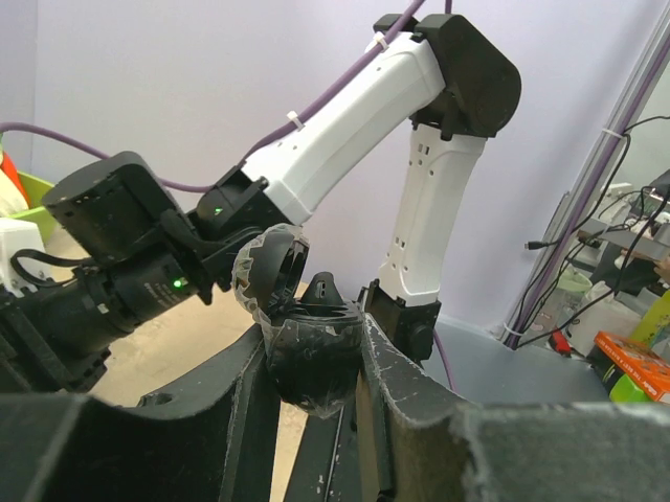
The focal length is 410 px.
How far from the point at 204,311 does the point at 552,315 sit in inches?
25.61

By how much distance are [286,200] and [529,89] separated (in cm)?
54.9

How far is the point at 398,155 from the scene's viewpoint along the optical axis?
2.417ft

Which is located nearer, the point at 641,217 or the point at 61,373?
the point at 61,373

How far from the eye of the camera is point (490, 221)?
746 millimetres

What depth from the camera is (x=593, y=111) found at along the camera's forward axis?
2.184 ft

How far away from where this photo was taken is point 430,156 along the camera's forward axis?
15.67 inches

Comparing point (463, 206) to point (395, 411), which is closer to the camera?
point (395, 411)

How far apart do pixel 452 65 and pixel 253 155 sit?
0.570 feet

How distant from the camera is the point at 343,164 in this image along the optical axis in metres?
0.335

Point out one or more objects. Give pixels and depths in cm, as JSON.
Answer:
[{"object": "black earbud", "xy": [322, 287], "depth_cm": 13.1}, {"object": "black charging case", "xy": [314, 350], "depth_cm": 11.1}]

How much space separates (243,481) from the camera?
0.251ft

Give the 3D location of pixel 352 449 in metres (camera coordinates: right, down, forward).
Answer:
(0.011, 0.212, 0.440)

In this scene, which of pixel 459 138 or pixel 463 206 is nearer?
pixel 459 138

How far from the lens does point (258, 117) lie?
0.738 m

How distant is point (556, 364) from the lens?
770 millimetres

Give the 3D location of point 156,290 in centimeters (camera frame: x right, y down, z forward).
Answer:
(-13.2, 2.6, 29.1)

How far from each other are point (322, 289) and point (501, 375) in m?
0.630
